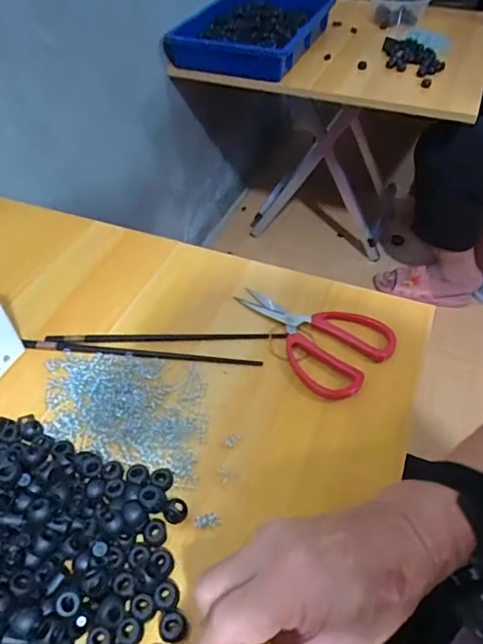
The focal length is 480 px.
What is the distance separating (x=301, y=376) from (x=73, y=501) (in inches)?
8.44

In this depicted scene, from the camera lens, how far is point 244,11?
1065 mm

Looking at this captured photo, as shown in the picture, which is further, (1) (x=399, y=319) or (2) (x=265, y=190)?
(2) (x=265, y=190)

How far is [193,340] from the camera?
473mm

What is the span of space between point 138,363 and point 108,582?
0.617 ft

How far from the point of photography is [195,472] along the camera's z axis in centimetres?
37.7

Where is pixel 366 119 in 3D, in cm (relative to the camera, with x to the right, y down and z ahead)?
(32.0, -51.7, 122.3)

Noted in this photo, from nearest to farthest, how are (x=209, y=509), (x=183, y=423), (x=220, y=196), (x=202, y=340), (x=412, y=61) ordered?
1. (x=209, y=509)
2. (x=183, y=423)
3. (x=202, y=340)
4. (x=412, y=61)
5. (x=220, y=196)

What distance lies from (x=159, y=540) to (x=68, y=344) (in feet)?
0.71

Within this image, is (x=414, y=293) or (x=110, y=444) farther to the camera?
(x=414, y=293)

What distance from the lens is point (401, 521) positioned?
0.27 metres

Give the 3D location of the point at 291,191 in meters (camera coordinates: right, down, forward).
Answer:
(0.140, -0.368, 1.351)

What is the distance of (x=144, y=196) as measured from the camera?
1102mm

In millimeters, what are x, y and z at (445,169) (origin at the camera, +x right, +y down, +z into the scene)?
(446, -333, 1040)

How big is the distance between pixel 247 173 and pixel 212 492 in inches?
56.27

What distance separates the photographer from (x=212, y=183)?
132.3 centimetres

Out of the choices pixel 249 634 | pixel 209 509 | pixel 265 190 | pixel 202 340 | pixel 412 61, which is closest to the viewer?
pixel 249 634

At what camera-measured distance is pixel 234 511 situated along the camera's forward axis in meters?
0.36

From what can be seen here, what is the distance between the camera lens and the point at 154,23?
33.68 inches

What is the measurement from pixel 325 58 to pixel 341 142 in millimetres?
364

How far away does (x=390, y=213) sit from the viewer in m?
1.61

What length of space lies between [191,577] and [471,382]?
852 millimetres
